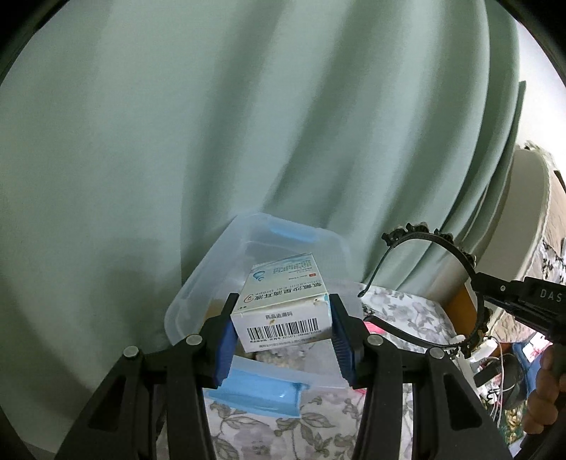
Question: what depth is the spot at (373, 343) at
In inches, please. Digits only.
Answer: 2.8

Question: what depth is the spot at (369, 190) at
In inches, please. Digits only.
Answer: 15.6

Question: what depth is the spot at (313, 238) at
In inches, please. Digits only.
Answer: 16.5

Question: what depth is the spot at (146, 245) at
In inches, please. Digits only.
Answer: 10.6

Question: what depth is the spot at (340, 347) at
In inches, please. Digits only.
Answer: 3.3

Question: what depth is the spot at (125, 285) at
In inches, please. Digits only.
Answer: 9.7

